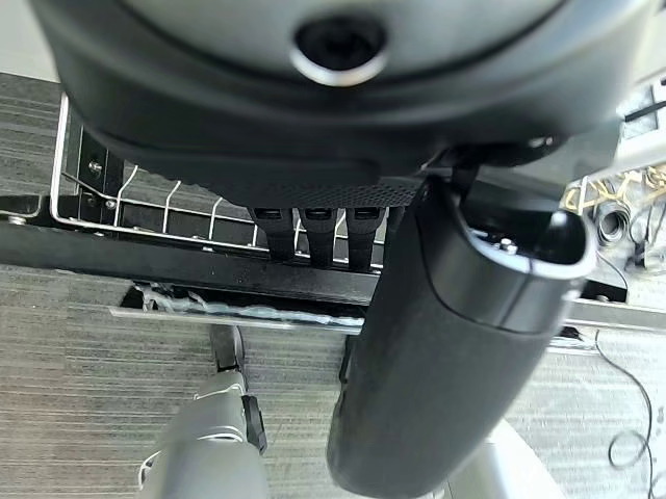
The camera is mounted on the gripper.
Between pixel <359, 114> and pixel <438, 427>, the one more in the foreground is pixel <359, 114>.
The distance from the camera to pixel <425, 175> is 6 centimeters.
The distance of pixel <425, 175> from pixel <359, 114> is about 2 centimeters.
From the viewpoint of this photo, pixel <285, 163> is 6 centimeters away.
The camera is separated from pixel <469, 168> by 5 centimeters.
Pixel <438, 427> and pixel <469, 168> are 6 centimeters apart.
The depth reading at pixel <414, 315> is 6 centimeters.
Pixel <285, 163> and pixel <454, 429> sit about 7 centimeters from each other.
